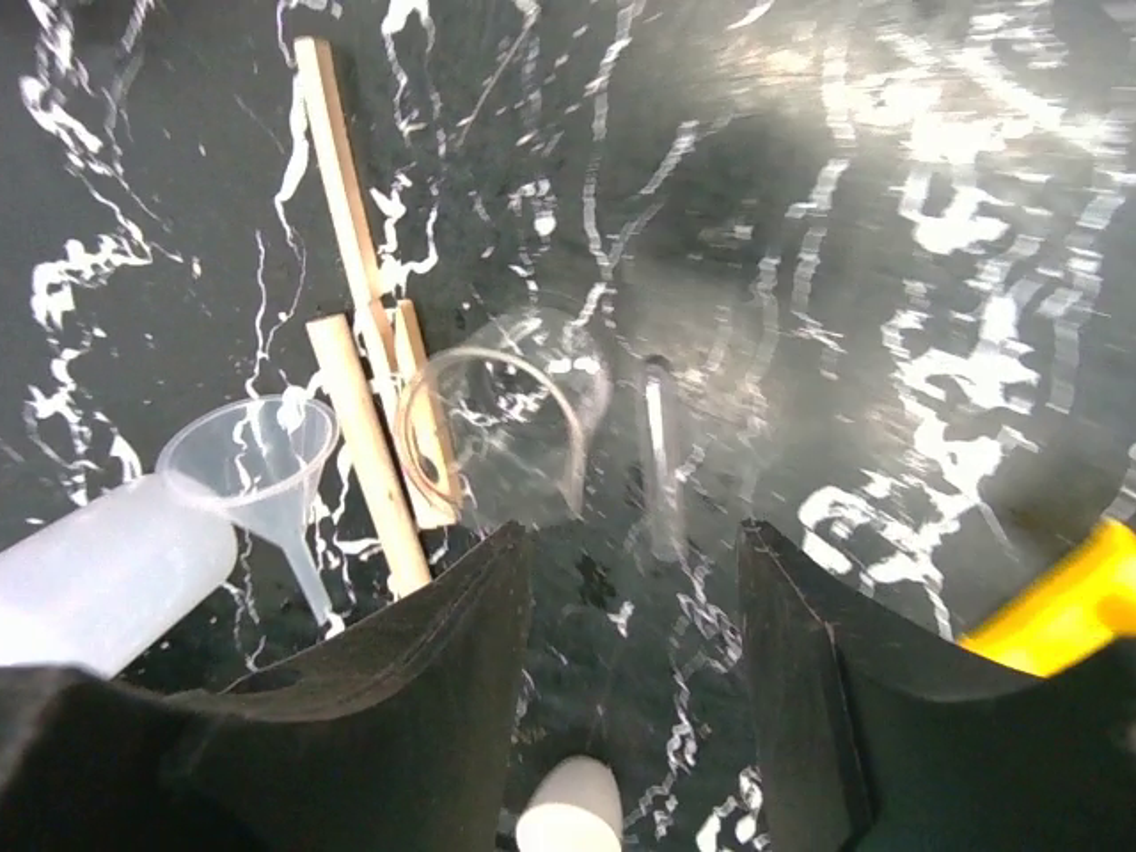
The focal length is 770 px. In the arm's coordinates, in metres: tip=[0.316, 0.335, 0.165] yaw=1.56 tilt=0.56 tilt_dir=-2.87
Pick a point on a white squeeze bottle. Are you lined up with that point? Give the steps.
White squeeze bottle: pixel (80, 595)
Spot straight below the gripper: (683, 353)
Error right in the picture ≈ -0.200 m
Error up in the picture ≈ -0.074 m
Picture right, in the arm's axes = (cos(yaw), sin(yaw)) = (cos(1.56), sin(1.56)) = (0.011, 1.000)
Picture up, in the arm's axes = (-sin(yaw), cos(yaw)) = (-1.000, 0.011)
Move = error right · picture right + error up · picture up = -0.200 · (0.011, 1.000) + (-0.074) · (-1.000, 0.011) = (0.072, -0.201) m
Target = tip + move = (0.316, 0.335) + (0.072, -0.201) = (0.388, 0.134) m
Length of the move = √(0.072² + (-0.201)²) = 0.214 m
Lined up (within 0.02 m)? 0.214 ≥ 0.02, so no
